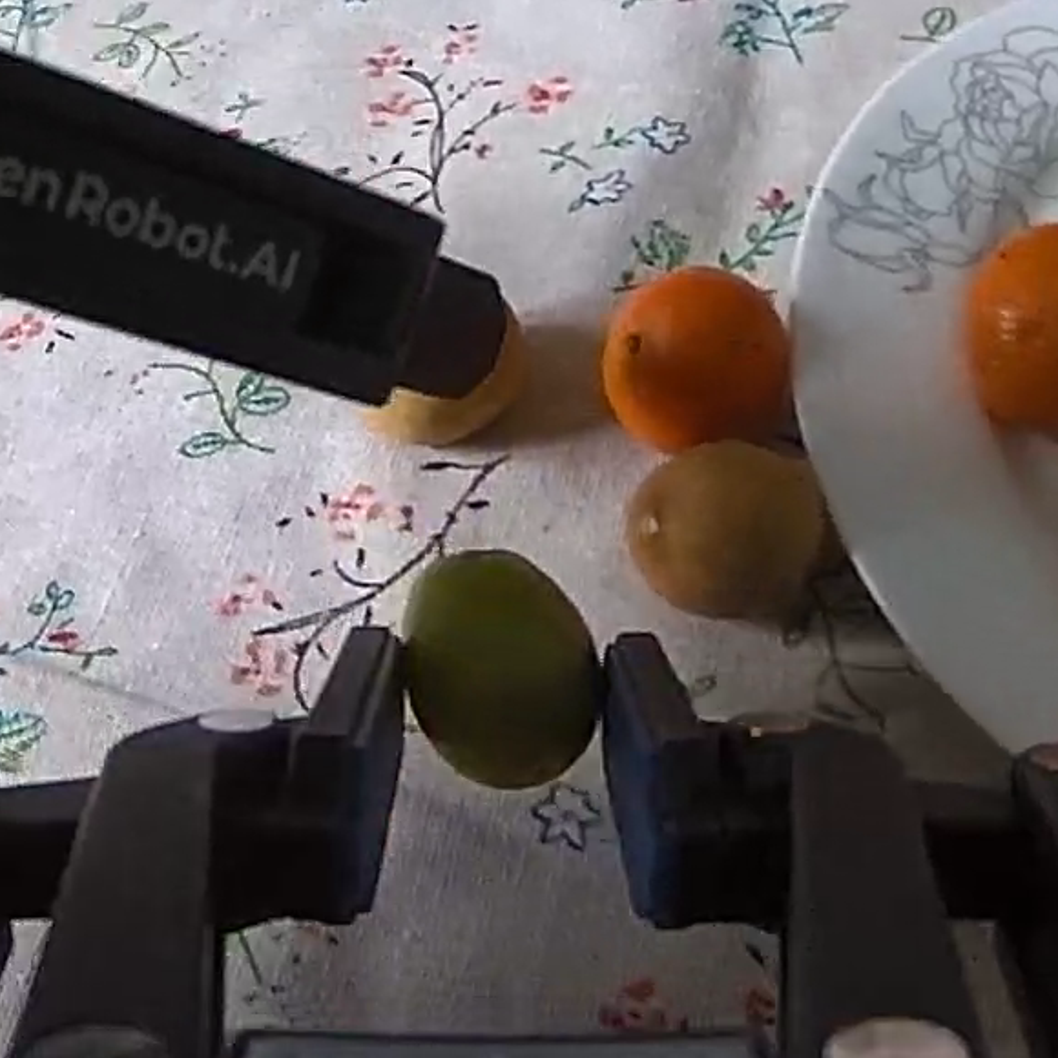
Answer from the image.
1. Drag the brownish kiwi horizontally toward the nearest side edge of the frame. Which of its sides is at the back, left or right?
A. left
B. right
A
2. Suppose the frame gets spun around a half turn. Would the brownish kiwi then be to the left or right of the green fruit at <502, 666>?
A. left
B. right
A
